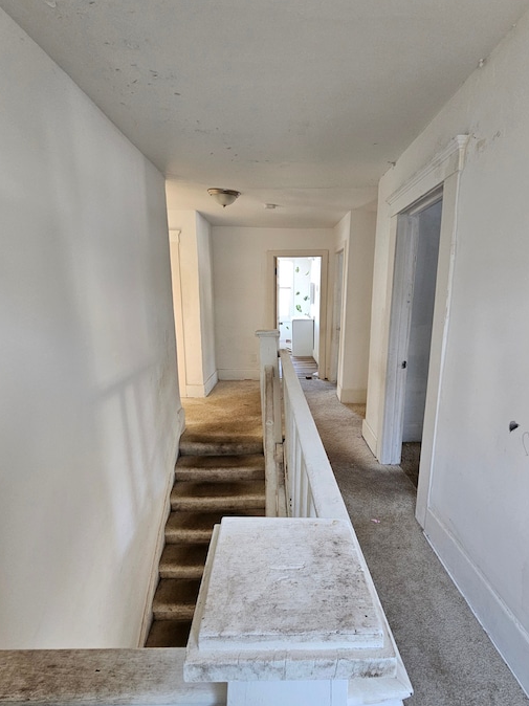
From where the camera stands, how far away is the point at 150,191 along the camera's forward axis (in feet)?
9.63

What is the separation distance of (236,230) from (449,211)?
3991 millimetres

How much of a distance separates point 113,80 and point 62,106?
0.88ft

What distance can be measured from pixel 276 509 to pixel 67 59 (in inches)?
98.5

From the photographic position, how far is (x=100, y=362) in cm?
187

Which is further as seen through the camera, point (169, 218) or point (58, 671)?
point (169, 218)

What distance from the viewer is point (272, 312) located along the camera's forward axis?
5.63 meters

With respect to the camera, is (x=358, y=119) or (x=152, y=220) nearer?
(x=358, y=119)

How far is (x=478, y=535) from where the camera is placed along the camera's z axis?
154 centimetres

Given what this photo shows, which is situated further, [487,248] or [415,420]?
[415,420]

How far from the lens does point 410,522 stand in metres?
2.22

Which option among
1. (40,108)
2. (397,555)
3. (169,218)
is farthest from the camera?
(169,218)

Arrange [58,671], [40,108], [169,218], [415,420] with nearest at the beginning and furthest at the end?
1. [58,671]
2. [40,108]
3. [415,420]
4. [169,218]

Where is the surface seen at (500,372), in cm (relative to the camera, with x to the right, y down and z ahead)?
(93, 8, 144)

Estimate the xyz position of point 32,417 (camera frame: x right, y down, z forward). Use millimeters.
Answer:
(-753, 218, 1291)

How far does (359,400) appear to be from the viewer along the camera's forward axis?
15.6 feet

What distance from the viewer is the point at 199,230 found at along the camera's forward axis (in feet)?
15.5

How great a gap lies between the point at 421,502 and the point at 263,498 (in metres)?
1.35

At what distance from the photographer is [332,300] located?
5.61 metres

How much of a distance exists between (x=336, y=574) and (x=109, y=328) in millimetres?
1828

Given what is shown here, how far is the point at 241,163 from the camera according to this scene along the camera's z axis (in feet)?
9.47

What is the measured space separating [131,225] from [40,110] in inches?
39.7

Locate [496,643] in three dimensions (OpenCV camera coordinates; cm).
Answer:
(92, 115, 136)
